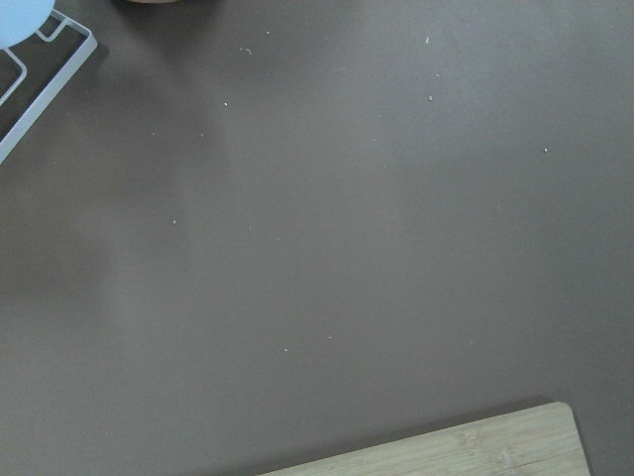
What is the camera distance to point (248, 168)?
0.38 meters

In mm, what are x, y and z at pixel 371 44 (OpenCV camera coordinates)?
(49, -175, 410)

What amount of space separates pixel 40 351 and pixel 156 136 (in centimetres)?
18.5

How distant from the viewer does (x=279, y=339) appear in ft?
1.15

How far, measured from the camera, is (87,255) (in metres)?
0.35

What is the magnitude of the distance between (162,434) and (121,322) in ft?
0.28

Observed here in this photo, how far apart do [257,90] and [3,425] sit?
31.6 cm

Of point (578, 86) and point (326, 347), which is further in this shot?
point (578, 86)

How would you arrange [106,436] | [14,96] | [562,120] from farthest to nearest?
[562,120]
[14,96]
[106,436]

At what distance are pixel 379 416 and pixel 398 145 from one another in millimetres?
219

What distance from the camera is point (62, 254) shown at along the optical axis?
1.146ft

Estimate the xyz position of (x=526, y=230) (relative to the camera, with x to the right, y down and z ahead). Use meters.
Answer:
(0.177, -0.008, 0.388)

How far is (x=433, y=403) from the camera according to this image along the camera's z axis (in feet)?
1.15

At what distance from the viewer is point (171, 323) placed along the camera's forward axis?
34.6cm

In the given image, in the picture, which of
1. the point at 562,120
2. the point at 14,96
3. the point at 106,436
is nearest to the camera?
the point at 106,436

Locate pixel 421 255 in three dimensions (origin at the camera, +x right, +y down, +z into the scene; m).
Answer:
(0.085, 0.013, 0.375)

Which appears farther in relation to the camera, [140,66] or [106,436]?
[140,66]

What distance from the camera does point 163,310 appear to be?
348 mm

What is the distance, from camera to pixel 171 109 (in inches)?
14.97

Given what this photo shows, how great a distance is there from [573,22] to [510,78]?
0.09 meters

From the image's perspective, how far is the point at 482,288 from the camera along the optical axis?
1.227ft
